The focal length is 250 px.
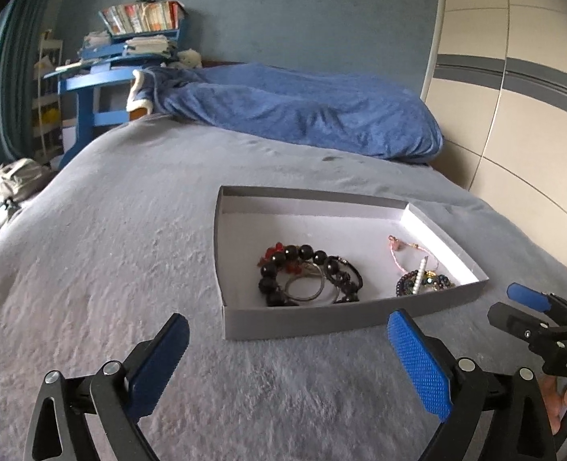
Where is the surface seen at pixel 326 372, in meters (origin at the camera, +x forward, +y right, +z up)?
(0.145, 0.029, -0.095)

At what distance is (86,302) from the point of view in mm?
150

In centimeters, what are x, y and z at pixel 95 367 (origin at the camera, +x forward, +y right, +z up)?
(10.9, -12.4, -8.6)

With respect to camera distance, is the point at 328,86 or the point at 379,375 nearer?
the point at 379,375

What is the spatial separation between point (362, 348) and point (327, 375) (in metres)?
0.039

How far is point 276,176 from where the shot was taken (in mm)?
473

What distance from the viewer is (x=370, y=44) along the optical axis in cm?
141.9

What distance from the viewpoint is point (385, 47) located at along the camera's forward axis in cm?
143.2

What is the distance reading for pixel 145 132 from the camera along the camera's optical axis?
592 millimetres

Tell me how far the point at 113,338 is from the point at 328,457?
159mm

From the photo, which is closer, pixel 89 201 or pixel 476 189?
pixel 89 201

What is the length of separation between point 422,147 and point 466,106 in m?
0.927

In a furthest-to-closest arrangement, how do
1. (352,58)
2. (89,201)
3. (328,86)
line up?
(352,58), (328,86), (89,201)

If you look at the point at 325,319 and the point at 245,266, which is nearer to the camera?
the point at 325,319

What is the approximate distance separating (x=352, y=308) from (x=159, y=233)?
20.9 centimetres

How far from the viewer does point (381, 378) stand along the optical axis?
0.468ft

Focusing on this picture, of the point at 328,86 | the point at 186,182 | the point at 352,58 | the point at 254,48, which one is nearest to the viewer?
the point at 186,182

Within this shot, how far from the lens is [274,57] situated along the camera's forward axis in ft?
4.685

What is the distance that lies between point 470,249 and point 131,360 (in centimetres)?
48.6

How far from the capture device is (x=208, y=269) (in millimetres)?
216

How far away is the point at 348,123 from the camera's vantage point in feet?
3.210

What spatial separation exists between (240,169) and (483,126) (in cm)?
162.4

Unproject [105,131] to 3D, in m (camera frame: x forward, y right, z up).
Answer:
(1.374, -1.306, 0.747)
